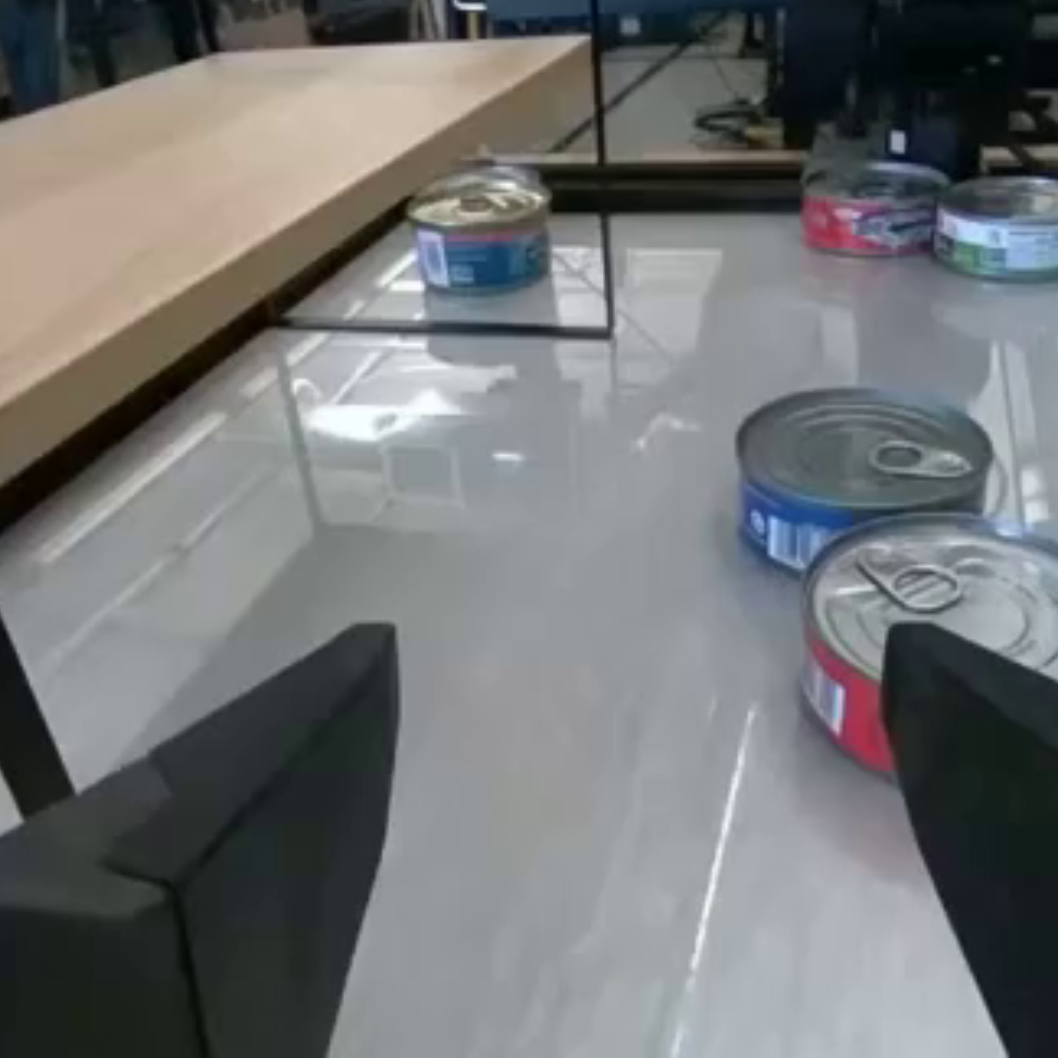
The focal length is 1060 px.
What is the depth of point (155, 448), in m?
0.498
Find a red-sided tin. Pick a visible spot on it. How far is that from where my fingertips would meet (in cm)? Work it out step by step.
Where the fingertips would meet: pixel (646, 666), depth: about 11.0 cm
Red-sided tin: pixel (870, 204), depth: about 61.5 cm
Forward = object depth - fingertip depth = 61.5 - 11.0 = 50.5 cm
Right of the fingertips: about 17.7 cm
Down from the fingertips: about -18.1 cm
Straight-line distance = sqrt(forward^2 + right^2 + down^2) = sqrt(50.5^2 + 17.7^2 + (-18.1)^2) = 56.5 cm
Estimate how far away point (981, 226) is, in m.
0.568
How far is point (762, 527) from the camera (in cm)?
37.2
